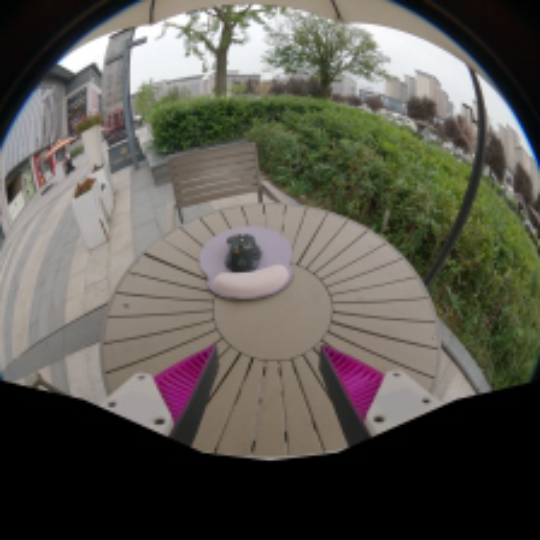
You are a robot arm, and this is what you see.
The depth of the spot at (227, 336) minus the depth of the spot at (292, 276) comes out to -10.8 centimeters.
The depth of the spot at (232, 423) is 26.8 centimeters.
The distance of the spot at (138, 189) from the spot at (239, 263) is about 312.6 centimeters.
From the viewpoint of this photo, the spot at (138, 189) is 259.5 centimeters away.
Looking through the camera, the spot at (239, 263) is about 47.4 centimeters away.
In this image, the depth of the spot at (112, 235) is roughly 183.0 centimeters.
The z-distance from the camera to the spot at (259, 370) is 33.8 centimeters.
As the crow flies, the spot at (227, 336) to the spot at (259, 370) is 8.9 centimeters.
